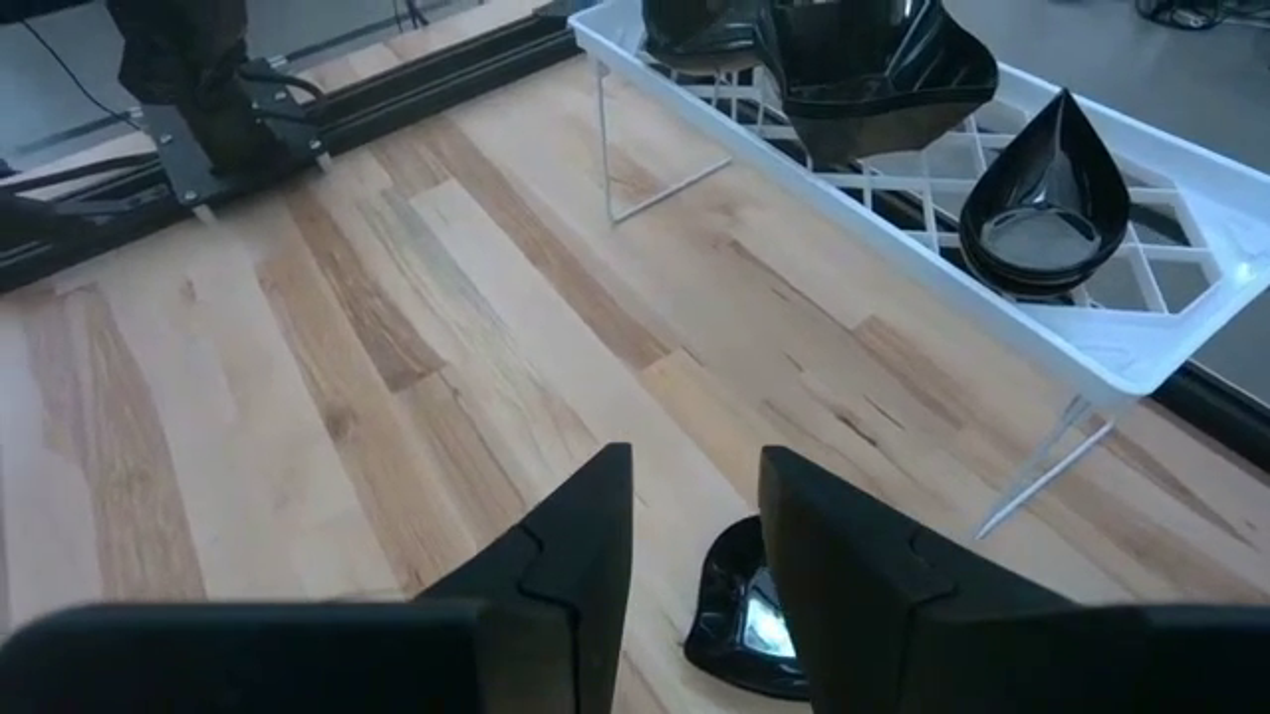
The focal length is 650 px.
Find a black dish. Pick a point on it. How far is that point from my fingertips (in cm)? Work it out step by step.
Where the fingertips would meet: pixel (698, 471), depth: about 10.9 cm
Black dish: pixel (1046, 205), depth: about 22.2 cm
Forward = object depth - fingertip depth = 22.2 - 10.9 = 11.3 cm
Right of the fingertips: about 13.2 cm
Down from the fingertips: about -7.3 cm
Total distance = sqrt(forward^2 + right^2 + down^2) = sqrt(11.3^2 + 13.2^2 + (-7.3)^2) = 18.8 cm
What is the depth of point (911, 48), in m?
0.278
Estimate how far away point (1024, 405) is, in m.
0.362
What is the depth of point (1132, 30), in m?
2.181
